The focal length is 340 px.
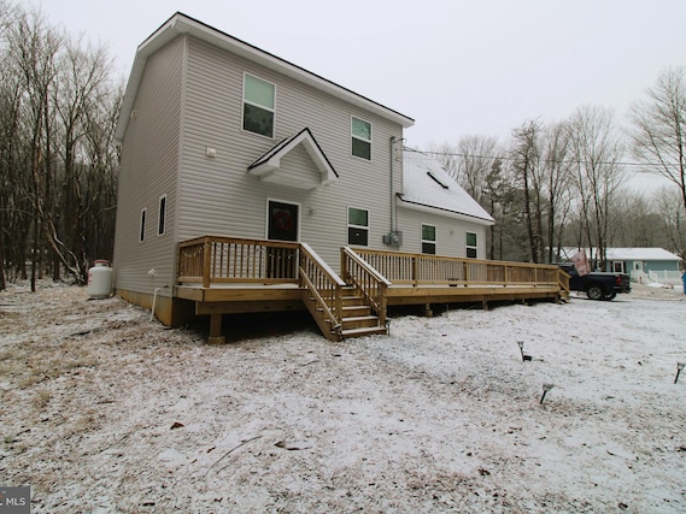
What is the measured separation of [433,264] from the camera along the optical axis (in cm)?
942

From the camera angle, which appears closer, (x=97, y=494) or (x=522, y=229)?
(x=97, y=494)

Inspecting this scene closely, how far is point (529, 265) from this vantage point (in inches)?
495

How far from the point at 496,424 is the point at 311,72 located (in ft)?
29.8

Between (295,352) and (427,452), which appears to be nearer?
(427,452)

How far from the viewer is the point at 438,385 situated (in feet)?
13.7

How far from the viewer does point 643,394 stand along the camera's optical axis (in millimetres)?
4153

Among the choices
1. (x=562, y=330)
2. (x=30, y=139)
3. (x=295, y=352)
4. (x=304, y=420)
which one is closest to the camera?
(x=304, y=420)

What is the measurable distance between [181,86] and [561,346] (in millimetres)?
9389

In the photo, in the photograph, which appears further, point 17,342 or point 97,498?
point 17,342

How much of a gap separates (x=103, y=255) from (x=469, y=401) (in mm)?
28220

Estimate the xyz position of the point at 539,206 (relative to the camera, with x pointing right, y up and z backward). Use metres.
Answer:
(14.16, 3.66, -25.09)

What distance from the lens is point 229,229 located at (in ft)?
25.0

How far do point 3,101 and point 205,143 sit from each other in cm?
1496

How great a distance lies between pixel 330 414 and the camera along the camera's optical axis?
3367mm

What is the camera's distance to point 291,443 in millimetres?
2866

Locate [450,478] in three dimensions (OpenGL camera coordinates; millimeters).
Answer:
(765, -1591, -2469)

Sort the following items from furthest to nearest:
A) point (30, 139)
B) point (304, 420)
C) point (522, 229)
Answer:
1. point (522, 229)
2. point (30, 139)
3. point (304, 420)

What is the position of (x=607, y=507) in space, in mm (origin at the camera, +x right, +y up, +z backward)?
(1674, -1595, -2220)

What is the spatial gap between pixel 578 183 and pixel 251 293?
97.5ft

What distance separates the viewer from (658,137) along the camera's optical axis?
20212 mm

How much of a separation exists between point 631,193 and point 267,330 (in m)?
49.9

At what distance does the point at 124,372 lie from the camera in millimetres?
4460
